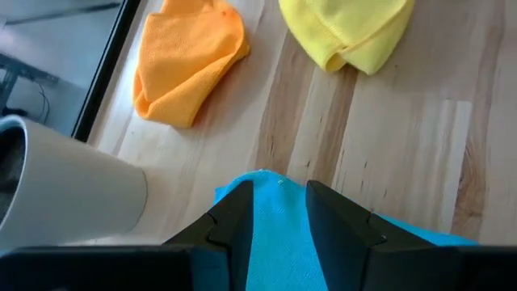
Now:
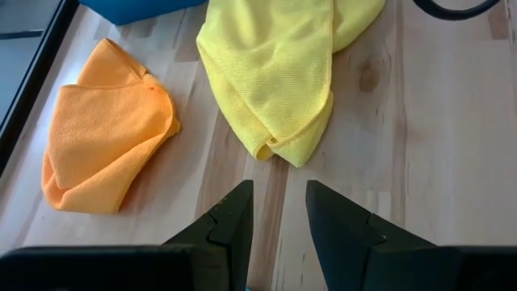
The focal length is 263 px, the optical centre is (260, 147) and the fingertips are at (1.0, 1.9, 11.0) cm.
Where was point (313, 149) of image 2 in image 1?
[388, 55]
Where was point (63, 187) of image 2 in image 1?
[149, 99]
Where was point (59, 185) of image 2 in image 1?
[146, 98]
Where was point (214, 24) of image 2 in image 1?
out of view
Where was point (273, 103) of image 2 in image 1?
[345, 13]
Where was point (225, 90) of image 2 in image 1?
[296, 6]
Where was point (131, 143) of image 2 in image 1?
[205, 61]
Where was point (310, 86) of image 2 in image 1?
out of view
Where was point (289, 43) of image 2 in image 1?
out of view
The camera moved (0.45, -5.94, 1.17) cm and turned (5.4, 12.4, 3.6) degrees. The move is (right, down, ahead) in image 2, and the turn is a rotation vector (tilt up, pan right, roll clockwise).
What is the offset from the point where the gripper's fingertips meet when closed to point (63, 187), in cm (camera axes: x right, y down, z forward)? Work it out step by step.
In image 1: (149, 99)
Lens distortion: small
With the camera's turn undone = (149, 99) rotated by (-5.4, -12.4, -3.6) degrees = (73, 130)
Parallax in y = 130 - 187 = -57 px
Pixels from centre = 130 - 147 = -17 px
Depth = (focal length × move down - pixels from centre × move ahead) / parallax = (263 × (-5.94) - (-17) × 1.17) / (-57) = (-1562.22 - (-19.89)) / (-57) = -1542.33 / (-57) = 27.1 cm
Right of the camera ≈ -20.6 cm
Down from the camera ≈ 4.1 cm
From the fingertips = (right, down, depth) - fingertips = (-20.6, 4.1, 27.1) - (1.0, 1.9, 11.0) = (-21.6, 2.2, 16.1) cm
Between the fingers? no
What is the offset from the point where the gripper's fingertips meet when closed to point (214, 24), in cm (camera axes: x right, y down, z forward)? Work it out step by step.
In image 1: out of view, so can't triangulate
Depth by eye ≈ 26.3 cm
Right of the camera = (x - centre x) × depth / focal length = (214 - 260) × 26.3 / 263 = -4.6 cm
Down from the camera = (y - centre y) × depth / focal length = (24 - 147) × 26.3 / 263 = -12.3 cm
From the fingertips = (right, down, depth) - fingertips = (-4.6, -12.3, 26.3) - (1.0, 1.9, 11.0) = (-5.6, -14.2, 15.3) cm
Between the fingers? no
